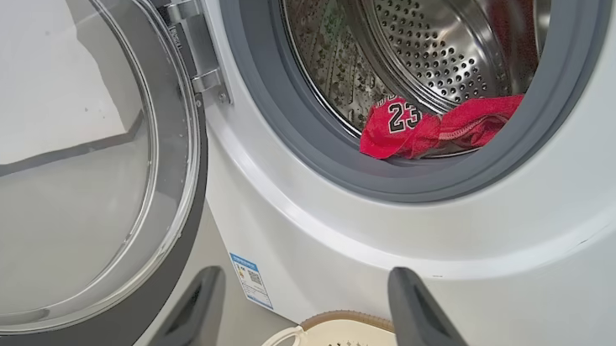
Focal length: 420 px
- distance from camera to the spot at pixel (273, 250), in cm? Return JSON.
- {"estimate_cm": 61.0}
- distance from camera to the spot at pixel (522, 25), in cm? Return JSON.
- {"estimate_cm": 62.9}
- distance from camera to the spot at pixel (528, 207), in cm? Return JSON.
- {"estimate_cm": 35.2}
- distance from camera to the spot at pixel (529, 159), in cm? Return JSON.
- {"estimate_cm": 33.9}
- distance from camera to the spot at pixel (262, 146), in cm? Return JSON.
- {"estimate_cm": 53.4}
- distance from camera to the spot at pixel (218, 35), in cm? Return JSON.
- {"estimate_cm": 49.2}
